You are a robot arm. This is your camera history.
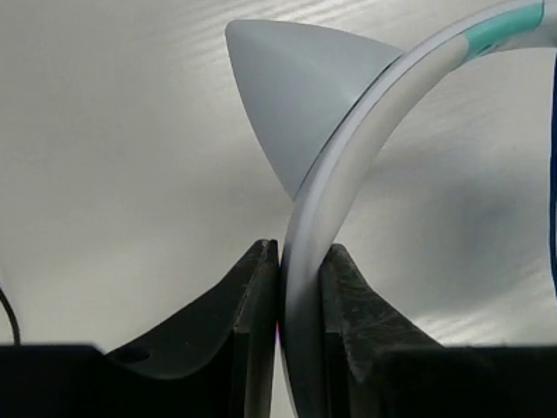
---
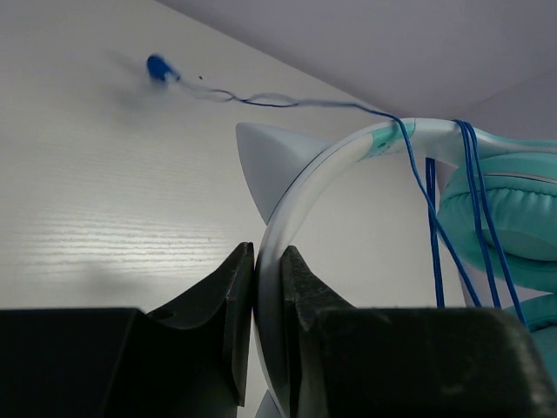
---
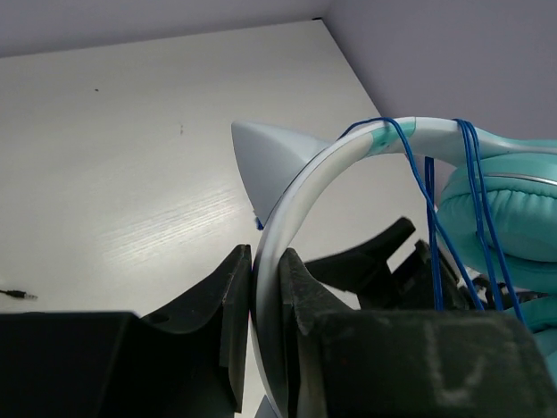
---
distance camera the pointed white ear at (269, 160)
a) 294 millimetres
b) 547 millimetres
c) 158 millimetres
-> c
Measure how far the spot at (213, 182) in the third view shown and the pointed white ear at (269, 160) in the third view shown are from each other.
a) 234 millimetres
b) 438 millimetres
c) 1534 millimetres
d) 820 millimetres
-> b
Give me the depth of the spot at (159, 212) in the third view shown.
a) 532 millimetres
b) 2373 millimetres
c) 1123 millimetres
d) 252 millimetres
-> a
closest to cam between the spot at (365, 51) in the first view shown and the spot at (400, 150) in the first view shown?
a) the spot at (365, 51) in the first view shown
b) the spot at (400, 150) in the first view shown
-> a
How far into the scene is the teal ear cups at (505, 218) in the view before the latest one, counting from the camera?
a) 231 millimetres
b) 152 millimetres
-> b
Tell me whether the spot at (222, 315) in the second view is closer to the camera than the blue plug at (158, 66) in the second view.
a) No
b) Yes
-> b
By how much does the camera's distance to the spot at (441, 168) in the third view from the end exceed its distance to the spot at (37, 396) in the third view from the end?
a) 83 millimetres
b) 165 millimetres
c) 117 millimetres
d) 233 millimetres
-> d
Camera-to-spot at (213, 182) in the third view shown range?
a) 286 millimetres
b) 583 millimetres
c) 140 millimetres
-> b
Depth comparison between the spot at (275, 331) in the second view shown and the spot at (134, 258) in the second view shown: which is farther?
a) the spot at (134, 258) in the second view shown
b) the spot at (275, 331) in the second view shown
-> a
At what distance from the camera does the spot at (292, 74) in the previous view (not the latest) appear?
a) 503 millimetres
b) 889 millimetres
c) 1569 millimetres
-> a
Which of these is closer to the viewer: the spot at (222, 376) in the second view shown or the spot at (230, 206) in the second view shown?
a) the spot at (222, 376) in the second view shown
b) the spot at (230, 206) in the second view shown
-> a
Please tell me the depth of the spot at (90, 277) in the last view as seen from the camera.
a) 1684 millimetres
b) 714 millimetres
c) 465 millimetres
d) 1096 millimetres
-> c
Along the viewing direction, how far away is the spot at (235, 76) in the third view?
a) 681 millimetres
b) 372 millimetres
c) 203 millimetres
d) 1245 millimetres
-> a
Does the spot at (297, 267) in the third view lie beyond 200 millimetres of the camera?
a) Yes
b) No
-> b
